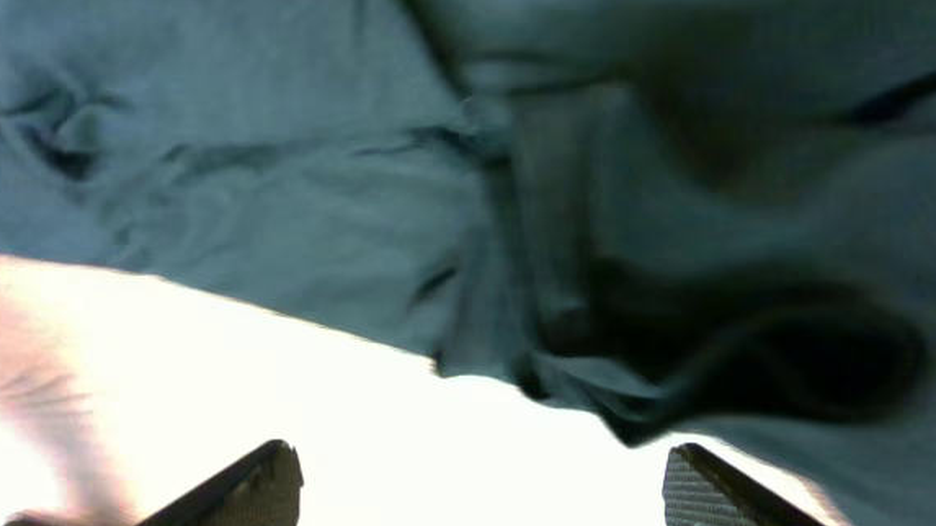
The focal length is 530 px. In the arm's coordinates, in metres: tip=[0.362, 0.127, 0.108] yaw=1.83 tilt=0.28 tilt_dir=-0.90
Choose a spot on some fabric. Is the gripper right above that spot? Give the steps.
Fabric: pixel (541, 180)
Going straight down, the gripper lands at: (541, 286)
Error right in the picture ≈ -0.003 m
Error up in the picture ≈ 0.028 m
Picture right, in the arm's axes = (cos(yaw), sin(yaw)) = (cos(1.83), sin(1.83)) = (-0.256, 0.967)
Picture up, in the arm's axes = (-sin(yaw), cos(yaw)) = (-0.967, -0.256)
Move = error right × picture right + error up × picture up = -0.003 × (-0.256, 0.967) + 0.028 × (-0.967, -0.256) = (-0.026, -0.010) m
Target = tip + move = (0.362, 0.127) + (-0.026, -0.010) = (0.336, 0.117) m
Distance to move = √((-0.026)² + (-0.010)²) = 0.028 m
Lined up (within 0.02 m)? 0.028 ≥ 0.02, so no
